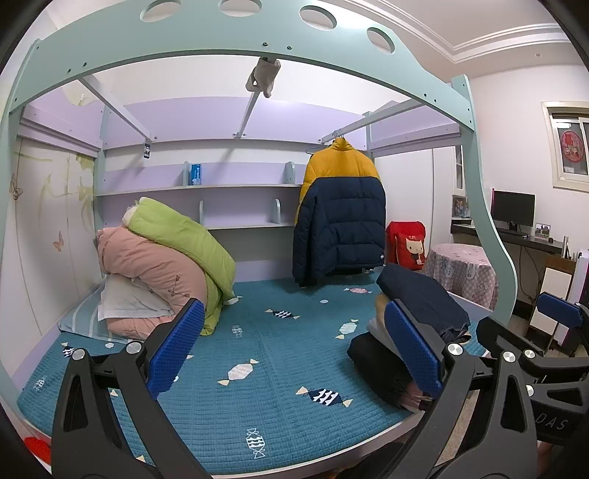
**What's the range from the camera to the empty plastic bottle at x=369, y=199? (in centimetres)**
no empty plastic bottle in this image

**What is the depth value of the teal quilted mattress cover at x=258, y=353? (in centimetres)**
approx. 74.9 cm

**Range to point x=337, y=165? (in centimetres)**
approx. 120.1 cm

